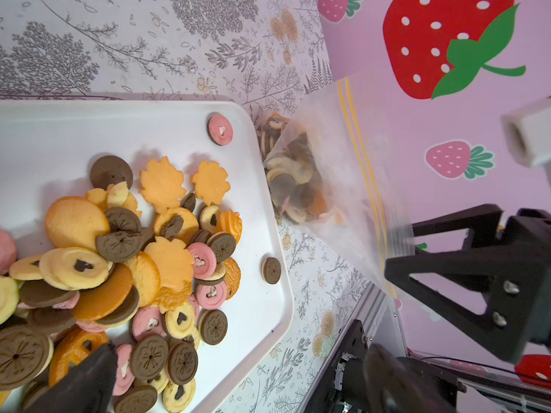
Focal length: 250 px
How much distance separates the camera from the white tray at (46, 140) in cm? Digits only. 17.6
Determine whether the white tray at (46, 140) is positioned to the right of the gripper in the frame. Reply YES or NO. NO
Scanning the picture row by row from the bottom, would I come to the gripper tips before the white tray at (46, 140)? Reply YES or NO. YES
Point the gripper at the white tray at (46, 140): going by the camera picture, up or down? up
